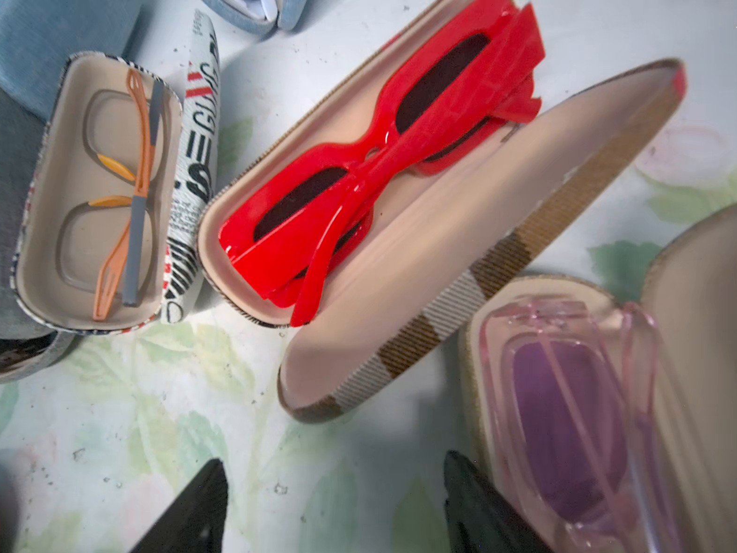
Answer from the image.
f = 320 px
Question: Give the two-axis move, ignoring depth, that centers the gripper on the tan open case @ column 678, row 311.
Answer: Right: 12.4 centimeters, up: 3.1 centimeters

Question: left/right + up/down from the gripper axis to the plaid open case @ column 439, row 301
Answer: Right: 2.7 centimeters, up: 4.9 centimeters

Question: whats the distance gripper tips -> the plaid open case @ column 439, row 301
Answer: 5.7 centimeters

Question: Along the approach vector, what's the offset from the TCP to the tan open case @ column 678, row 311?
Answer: 3.7 centimeters

